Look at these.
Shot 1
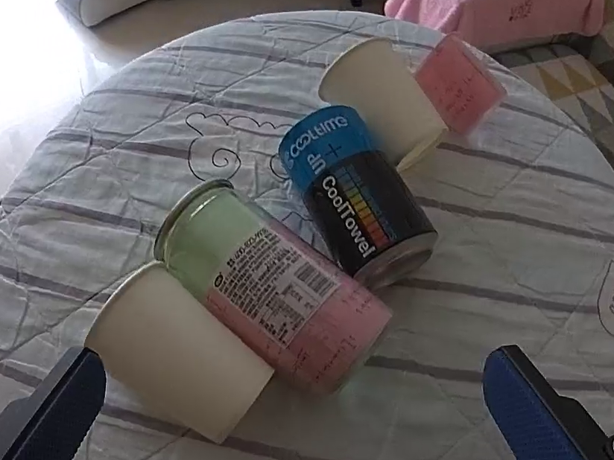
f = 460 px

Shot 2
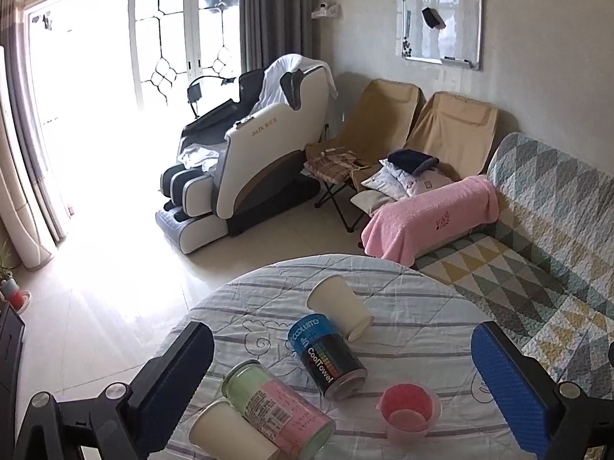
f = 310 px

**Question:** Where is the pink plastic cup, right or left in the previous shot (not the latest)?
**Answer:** Right

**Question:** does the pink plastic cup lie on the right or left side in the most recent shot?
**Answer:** Right

